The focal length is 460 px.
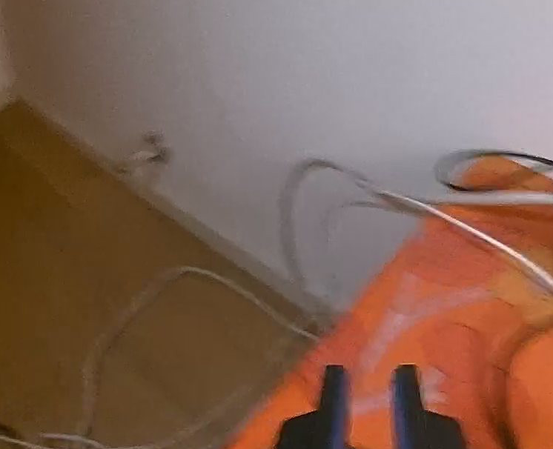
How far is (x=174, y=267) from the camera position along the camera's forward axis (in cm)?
65.7

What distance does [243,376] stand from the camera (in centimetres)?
53.7

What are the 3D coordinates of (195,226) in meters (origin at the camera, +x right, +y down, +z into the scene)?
(-0.124, 0.002, 0.693)

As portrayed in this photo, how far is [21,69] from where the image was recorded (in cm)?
94.0

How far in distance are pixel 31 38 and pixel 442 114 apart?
87.2cm

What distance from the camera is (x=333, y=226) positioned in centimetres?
48.3

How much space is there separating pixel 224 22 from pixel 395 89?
0.195 metres

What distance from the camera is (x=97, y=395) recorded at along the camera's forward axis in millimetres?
515

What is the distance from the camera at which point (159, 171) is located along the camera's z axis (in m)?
0.683

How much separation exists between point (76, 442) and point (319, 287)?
36.2 cm

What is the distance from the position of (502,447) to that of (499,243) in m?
0.116

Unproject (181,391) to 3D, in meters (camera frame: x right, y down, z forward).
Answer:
(-0.122, 0.197, 0.522)

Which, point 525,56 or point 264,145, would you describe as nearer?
point 525,56

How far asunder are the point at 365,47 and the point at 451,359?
253 millimetres

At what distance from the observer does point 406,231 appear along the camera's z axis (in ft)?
1.359

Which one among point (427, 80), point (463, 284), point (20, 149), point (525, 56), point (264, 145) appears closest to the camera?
point (463, 284)

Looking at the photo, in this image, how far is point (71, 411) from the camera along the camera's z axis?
498 mm

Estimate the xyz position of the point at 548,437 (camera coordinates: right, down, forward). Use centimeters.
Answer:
(10.9, 8.8, 14.9)

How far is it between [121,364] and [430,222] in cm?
45.1

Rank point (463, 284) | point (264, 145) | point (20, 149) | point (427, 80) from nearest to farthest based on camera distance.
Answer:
point (463, 284)
point (427, 80)
point (264, 145)
point (20, 149)

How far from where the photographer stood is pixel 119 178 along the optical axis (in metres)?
0.802

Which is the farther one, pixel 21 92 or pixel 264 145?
pixel 21 92
